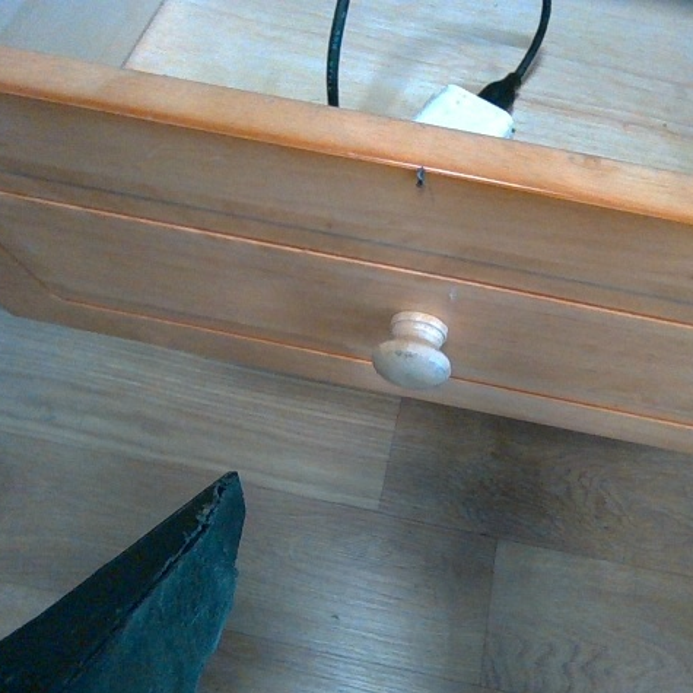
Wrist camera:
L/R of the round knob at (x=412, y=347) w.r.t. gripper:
left
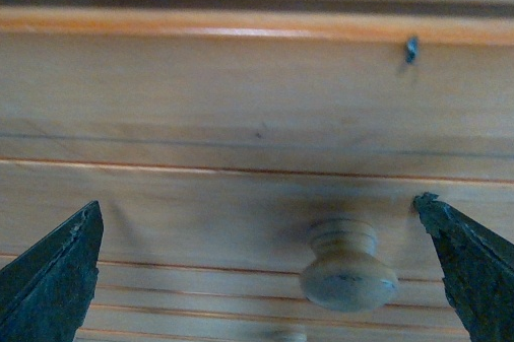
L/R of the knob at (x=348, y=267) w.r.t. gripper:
right
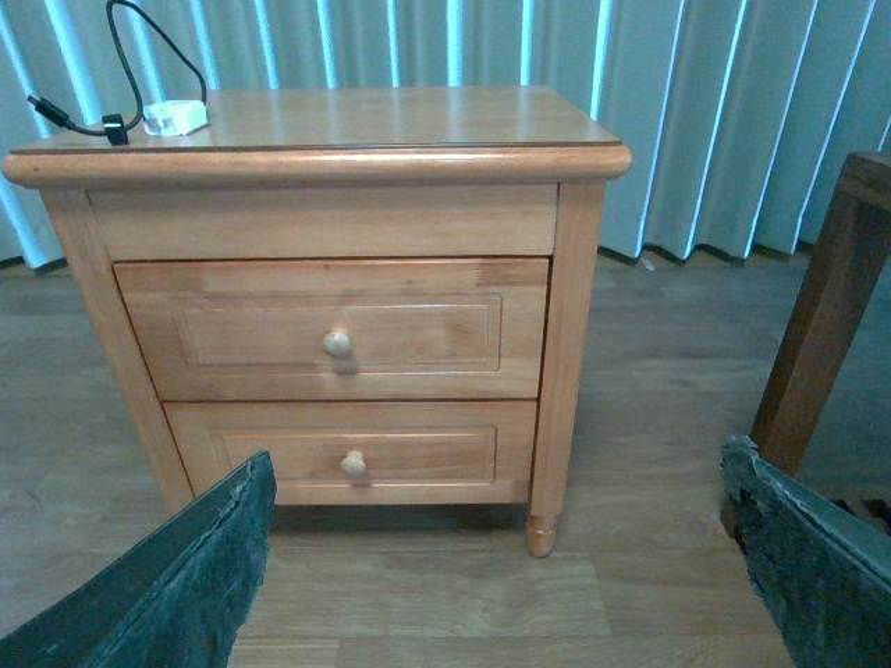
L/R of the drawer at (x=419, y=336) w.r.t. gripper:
left
